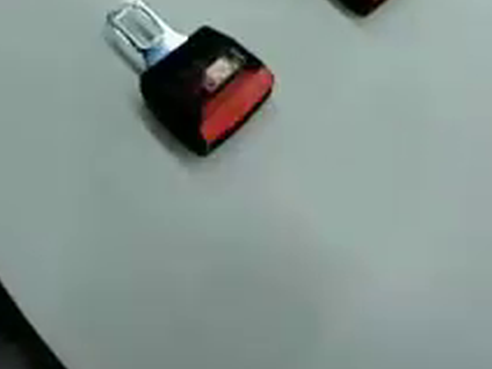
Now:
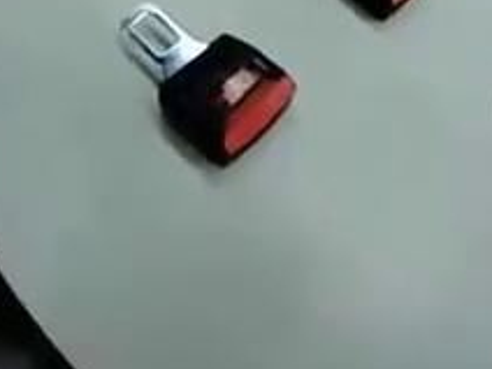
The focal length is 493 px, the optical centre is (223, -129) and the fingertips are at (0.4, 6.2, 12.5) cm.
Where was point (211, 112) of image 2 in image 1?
[191, 101]
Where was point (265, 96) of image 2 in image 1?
[243, 86]
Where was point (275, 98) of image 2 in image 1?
[253, 89]
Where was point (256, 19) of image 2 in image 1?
[237, 12]
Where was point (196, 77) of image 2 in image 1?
[176, 67]
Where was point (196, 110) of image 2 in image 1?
[177, 98]
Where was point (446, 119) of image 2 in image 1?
[429, 112]
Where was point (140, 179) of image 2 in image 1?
[123, 171]
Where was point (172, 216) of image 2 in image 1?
[153, 204]
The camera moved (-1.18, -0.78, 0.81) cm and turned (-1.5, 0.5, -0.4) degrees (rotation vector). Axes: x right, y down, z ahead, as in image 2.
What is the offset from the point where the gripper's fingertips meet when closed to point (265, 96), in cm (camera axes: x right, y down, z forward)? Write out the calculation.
Same point in image 1: (243, 86)
Lens distortion: too large to triangulate
Estimated depth: about 19.6 cm
Right of the camera: about 1.8 cm
Down from the camera: about 9.7 cm
Offset = (right, down, depth) - fingertips = (1.8, 9.7, 19.6) - (0.4, 6.2, 12.5) = (1.4, 3.5, 7.1) cm
Would the fingertips close on that exact spot? no
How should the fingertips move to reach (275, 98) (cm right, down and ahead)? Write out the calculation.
Same point in image 1: (253, 89)
Lens distortion: too large to triangulate
Estimated depth: about 19.8 cm
Right of the camera: about 2.2 cm
Down from the camera: about 9.9 cm
Offset = (right, down, depth) - fingertips = (2.2, 9.9, 19.8) - (0.4, 6.2, 12.5) = (1.8, 3.7, 7.3) cm
Would the fingertips close on that exact spot? no
